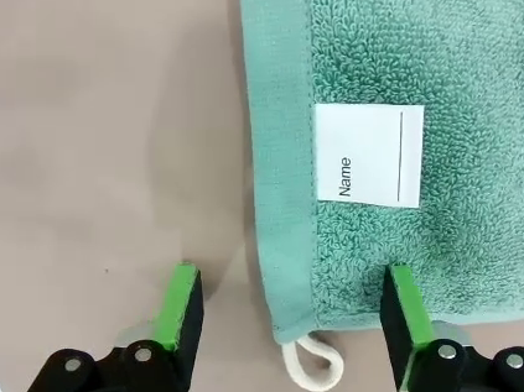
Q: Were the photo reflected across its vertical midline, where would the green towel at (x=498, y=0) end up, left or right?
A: Left
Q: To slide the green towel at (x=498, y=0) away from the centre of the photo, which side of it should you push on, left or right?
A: Left
